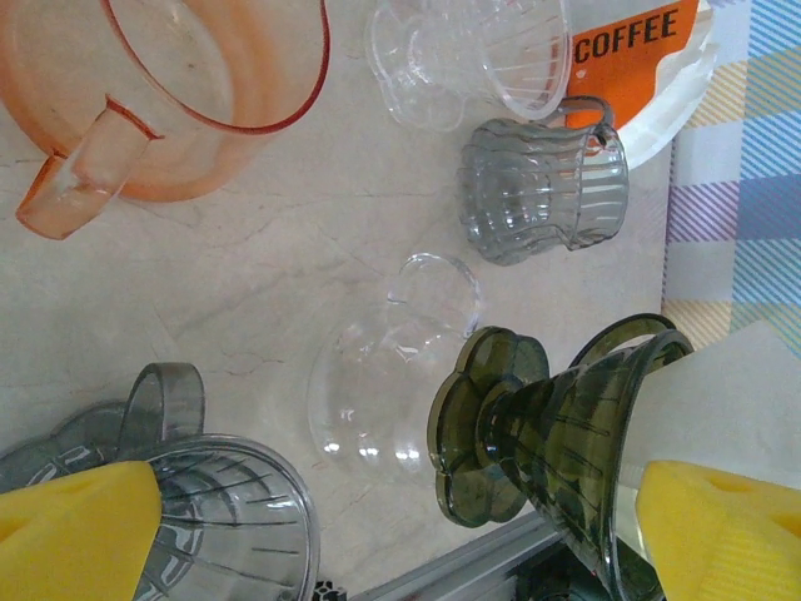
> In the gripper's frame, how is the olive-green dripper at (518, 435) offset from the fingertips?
4.9 centimeters right, 6.1 centimeters down, 8.4 centimeters forward
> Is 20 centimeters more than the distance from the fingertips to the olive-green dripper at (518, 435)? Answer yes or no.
Yes
